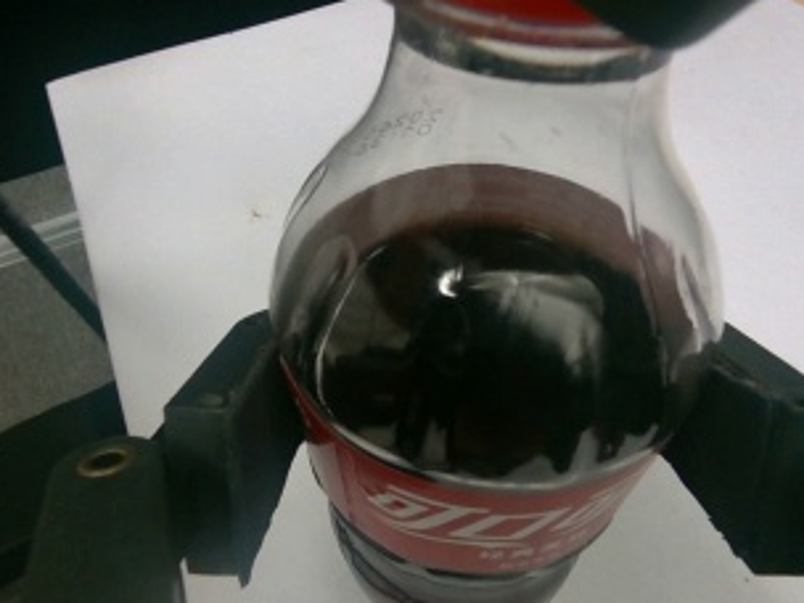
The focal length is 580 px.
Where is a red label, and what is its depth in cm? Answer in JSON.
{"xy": [458, 527], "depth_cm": 7.9}
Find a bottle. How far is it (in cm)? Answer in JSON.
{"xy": [498, 321], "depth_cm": 6.8}
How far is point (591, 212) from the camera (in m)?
0.066
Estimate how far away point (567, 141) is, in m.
0.061
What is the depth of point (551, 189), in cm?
6.5
